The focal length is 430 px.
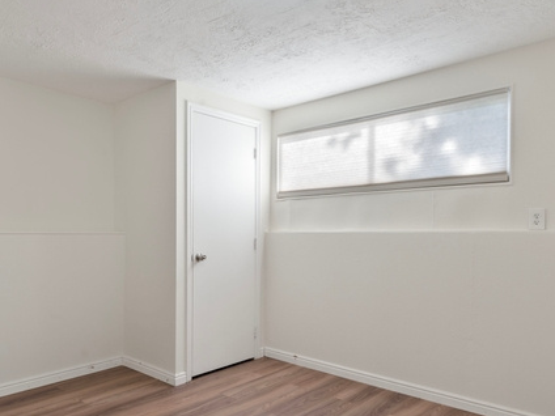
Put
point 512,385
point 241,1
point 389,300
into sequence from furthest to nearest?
1. point 389,300
2. point 512,385
3. point 241,1

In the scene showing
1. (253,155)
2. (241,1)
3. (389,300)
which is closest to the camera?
(241,1)

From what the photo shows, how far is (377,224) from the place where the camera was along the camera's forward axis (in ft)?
11.6

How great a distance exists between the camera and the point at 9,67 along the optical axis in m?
3.06

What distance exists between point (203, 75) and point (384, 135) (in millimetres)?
1490

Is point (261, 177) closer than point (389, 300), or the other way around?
point (389, 300)

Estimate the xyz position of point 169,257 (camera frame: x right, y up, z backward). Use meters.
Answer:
(-0.87, -0.40, -3.42)

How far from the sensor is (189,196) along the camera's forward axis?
347 cm

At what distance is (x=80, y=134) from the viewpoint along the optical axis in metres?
3.76

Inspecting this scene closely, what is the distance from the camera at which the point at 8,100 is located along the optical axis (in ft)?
10.8

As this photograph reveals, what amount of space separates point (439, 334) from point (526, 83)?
174cm

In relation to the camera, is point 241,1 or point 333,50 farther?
point 333,50

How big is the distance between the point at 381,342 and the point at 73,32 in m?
3.02

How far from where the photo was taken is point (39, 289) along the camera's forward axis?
329 cm

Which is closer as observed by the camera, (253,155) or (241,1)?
(241,1)

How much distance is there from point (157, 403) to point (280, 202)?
82.7 inches

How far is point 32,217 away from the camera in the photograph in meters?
3.38

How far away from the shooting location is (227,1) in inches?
90.8

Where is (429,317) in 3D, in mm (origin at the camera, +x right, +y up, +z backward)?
(1081, -790, -3172)

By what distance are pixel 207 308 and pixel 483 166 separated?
2.33 meters

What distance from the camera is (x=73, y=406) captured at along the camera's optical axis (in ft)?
9.39

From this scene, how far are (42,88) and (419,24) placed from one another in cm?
289

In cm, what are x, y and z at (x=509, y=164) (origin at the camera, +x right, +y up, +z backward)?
(149, 27, -297)
